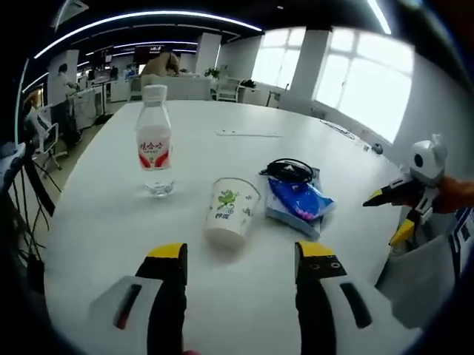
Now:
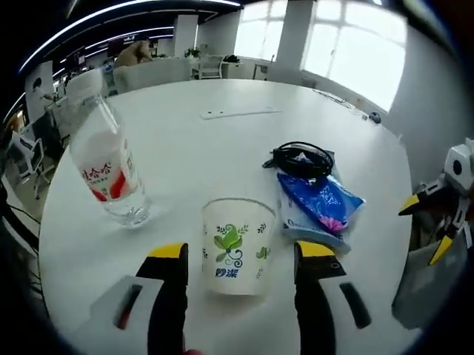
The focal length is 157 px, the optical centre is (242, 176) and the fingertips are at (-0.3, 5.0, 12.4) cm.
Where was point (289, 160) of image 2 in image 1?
[278, 169]
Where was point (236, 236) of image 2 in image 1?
[232, 197]
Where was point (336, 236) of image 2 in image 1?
[309, 223]
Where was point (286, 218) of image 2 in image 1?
[270, 204]
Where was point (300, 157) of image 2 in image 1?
[287, 168]
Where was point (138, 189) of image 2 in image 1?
[171, 168]
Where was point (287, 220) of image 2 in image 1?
[270, 204]
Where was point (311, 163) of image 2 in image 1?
[294, 172]
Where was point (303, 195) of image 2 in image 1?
[286, 194]
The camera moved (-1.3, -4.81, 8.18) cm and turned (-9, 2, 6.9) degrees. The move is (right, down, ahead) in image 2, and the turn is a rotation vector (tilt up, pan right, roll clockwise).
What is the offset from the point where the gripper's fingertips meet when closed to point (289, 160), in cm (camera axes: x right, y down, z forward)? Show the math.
Match in image 1: (278, 169)
Lens distortion: small
Without the rotation = (278, 169) rotated by (9, -2, -6.9) degrees = (270, 140)
Disparity in y = 140 - 160 = -20 px
Pixels from centre = 140 - 176 = -36 px
Depth = (focal length * move down - pixels from centre * move ahead) / disparity = (157 * (-4.81) - (-36) * 8.18) / (-20) = (-755.17 - (-294.48)) / (-20) = -460.69 / (-20) = 23.0 cm
Right of the camera ~ 7.2 cm
Down from the camera ~ -2.5 cm
Offset = (right, down, depth) - fingertips = (7.2, -2.5, 23.0) - (-0.3, 5.0, 12.4) = (7.5, -7.5, 10.6) cm
Would the fingertips close on that exact spot? no
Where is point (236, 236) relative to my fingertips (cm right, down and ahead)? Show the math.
Match in image 1: (232, 197)
Lens distortion: small
Without the rotation = (232, 197) rotated by (9, -2, -6.9) degrees = (228, 174)
Disparity in y = 174 - 236 = -62 px
Pixels from centre = 174 - 176 = -2 px
Depth = (focal length * move down - pixels from centre * move ahead) / disparity = (157 * (-4.81) - (-2) * 8.18) / (-62) = (-755.17 - (-16.36)) / (-62) = -738.81 / (-62) = 11.9 cm
Right of the camera ~ -0.5 cm
Down from the camera ~ 4.8 cm
Offset = (right, down, depth) - fingertips = (-0.5, 4.8, 11.9) - (-0.3, 5.0, 12.4) = (-0.2, -0.2, -0.5) cm
Would the fingertips close on that exact spot? yes
